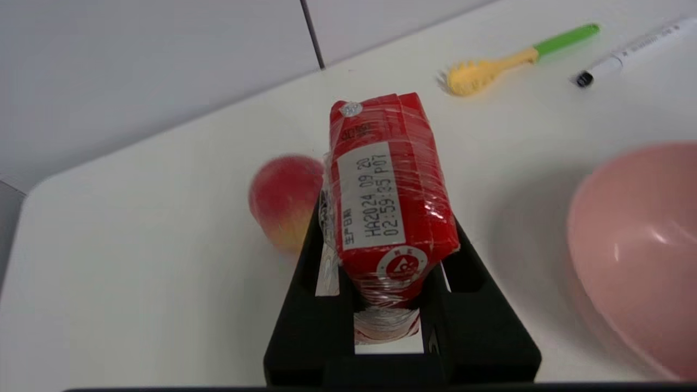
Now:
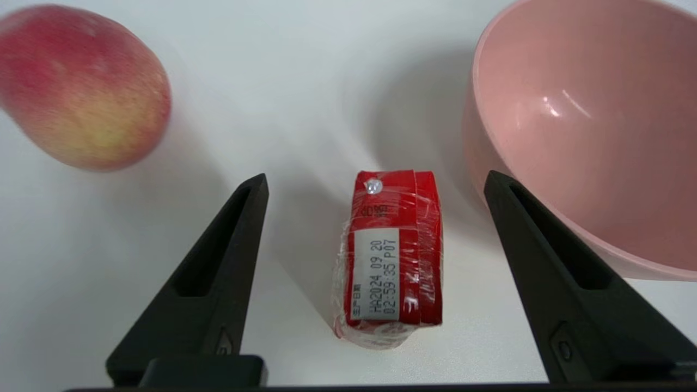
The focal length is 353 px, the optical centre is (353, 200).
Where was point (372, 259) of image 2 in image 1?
moved
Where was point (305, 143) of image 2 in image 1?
hidden
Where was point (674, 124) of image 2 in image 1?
out of view
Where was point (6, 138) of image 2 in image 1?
[242, 223]
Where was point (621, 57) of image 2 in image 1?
out of view
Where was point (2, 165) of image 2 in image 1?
[239, 241]
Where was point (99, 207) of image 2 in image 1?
[289, 277]
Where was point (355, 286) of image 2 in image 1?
moved
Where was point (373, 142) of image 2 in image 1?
[485, 249]
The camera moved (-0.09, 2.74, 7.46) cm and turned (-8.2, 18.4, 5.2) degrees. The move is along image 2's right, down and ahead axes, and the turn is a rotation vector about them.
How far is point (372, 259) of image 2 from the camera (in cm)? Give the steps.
Match in image 1: it moved, so can't triangulate
Depth by eye ≈ 9.9 cm
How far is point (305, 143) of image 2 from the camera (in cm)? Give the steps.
Match in image 1: hidden, so can't triangulate
Depth by eye ≈ 21.2 cm
